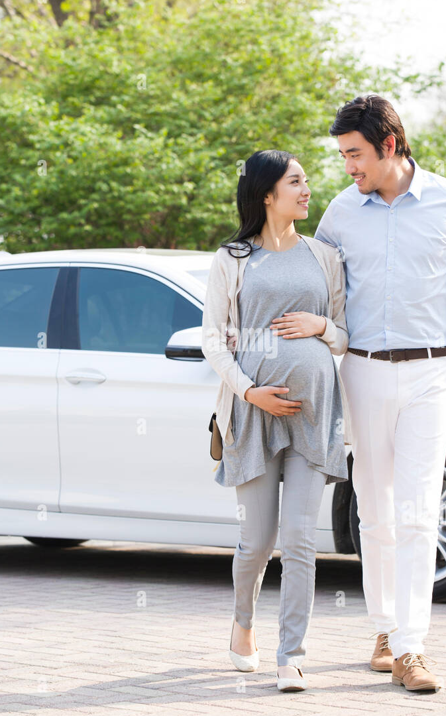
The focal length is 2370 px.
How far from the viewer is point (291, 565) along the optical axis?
8439mm

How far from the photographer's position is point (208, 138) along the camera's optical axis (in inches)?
942

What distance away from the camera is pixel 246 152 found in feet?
78.8

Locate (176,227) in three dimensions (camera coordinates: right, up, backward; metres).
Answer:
(-0.46, 1.28, -23.31)

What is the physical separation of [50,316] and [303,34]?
12.4m

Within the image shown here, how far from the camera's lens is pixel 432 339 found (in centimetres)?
849

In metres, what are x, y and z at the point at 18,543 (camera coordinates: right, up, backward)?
(-1.42, -1.29, -16.44)

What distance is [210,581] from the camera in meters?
12.9

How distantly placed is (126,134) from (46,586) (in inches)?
478

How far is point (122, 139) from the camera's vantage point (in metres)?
23.8

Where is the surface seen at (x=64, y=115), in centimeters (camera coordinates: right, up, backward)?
(-154, 236, -2307)

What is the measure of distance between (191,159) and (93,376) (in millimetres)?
10329

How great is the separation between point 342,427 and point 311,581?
59 cm

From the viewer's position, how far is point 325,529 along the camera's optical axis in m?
11.5

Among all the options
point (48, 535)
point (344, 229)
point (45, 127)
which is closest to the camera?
point (344, 229)

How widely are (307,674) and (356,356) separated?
3.98 ft

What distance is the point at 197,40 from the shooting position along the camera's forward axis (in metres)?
24.4

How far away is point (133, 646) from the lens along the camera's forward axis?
982 centimetres

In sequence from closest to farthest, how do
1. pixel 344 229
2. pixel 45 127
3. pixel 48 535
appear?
pixel 344 229
pixel 48 535
pixel 45 127

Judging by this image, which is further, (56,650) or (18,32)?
(18,32)

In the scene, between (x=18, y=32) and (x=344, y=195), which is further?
(x=18, y=32)

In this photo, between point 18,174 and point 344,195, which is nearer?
point 344,195

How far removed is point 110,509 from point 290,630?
12.3 ft
